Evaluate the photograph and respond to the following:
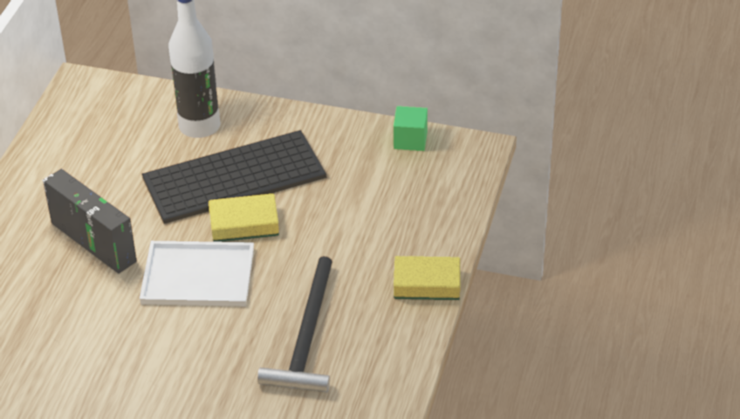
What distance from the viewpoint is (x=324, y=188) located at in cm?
303.4

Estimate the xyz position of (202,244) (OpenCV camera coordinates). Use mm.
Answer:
(-284, 60, 2921)

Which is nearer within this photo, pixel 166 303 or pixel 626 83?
pixel 166 303

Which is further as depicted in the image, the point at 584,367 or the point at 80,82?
the point at 584,367

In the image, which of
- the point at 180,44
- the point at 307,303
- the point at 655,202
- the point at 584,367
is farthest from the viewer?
the point at 655,202

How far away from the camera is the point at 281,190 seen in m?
3.03

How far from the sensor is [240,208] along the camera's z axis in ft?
9.69

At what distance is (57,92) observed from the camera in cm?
324.3

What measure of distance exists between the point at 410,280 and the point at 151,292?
0.43 meters

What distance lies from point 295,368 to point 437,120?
1063 mm

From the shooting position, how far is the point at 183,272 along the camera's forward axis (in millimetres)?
2885

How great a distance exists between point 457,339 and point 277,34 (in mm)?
763

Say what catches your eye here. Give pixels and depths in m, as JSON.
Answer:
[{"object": "keyboard", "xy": [233, 175], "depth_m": 3.038}, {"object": "sponge", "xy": [243, 218], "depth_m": 2.934}]

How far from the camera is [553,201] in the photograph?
405.7cm

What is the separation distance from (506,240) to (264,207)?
38.85 inches

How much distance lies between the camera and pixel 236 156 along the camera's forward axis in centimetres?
307.5

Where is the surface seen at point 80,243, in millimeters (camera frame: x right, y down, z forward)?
(-491, 58, 2936)

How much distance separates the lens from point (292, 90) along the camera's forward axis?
368.4cm
